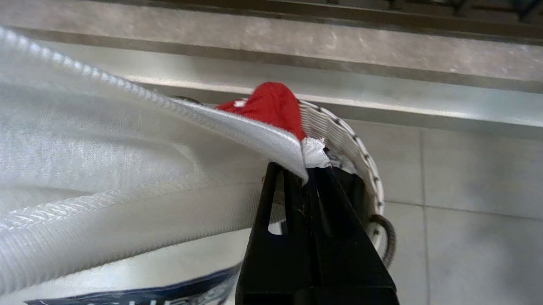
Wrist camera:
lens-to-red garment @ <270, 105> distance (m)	0.470
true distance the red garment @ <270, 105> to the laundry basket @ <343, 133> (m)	0.138
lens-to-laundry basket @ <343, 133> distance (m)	0.510
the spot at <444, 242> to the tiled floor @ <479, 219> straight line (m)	0.122
